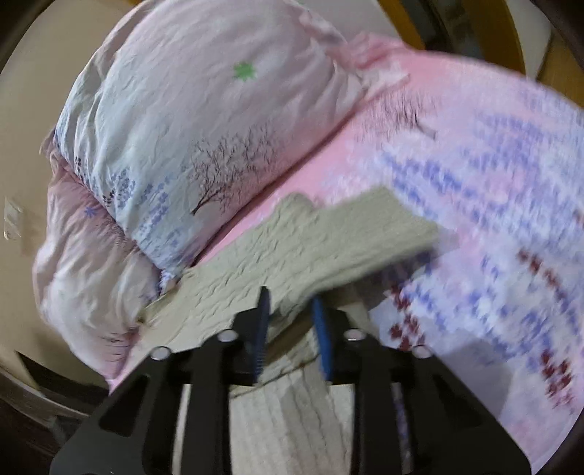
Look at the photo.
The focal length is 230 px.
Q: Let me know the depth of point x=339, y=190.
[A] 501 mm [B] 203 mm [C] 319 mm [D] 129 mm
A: [B] 203 mm
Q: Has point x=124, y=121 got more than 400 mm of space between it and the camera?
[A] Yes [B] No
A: [B] No
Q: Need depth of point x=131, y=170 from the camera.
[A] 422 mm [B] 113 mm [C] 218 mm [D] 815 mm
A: [C] 218 mm
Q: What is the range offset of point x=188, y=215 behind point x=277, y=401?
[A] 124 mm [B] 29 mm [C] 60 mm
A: [A] 124 mm
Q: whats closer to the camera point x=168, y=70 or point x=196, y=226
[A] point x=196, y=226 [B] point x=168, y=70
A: [B] point x=168, y=70
